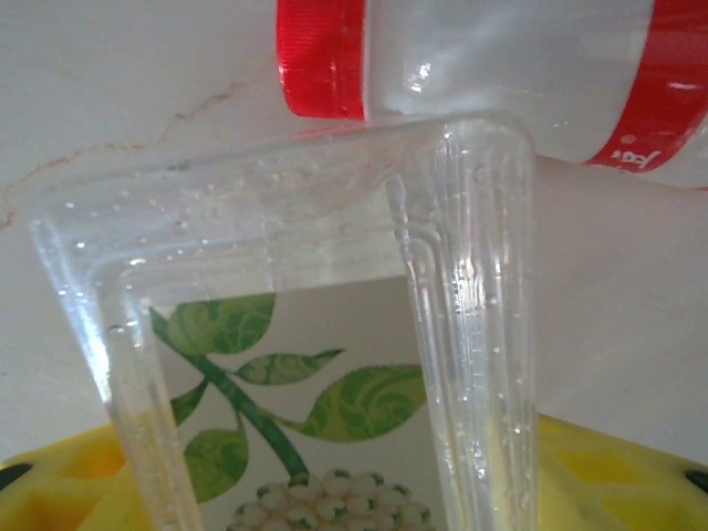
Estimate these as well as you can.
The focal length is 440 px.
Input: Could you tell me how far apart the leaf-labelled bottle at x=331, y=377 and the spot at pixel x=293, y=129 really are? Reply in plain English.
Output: The distance from the leaf-labelled bottle at x=331, y=377 to the spot at pixel x=293, y=129 is 7.0 centimetres.
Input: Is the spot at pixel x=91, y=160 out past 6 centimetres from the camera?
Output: yes
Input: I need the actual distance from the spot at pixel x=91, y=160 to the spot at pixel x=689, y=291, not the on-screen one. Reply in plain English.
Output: The spot at pixel x=91, y=160 and the spot at pixel x=689, y=291 are 16.1 centimetres apart.
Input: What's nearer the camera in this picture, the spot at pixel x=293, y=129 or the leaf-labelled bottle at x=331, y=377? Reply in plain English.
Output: Between the spot at pixel x=293, y=129 and the leaf-labelled bottle at x=331, y=377, the one more in the foreground is the leaf-labelled bottle at x=331, y=377.
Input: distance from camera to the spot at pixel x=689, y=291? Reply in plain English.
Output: In camera coordinates, the spot at pixel x=689, y=291 has a depth of 11.9 centimetres.
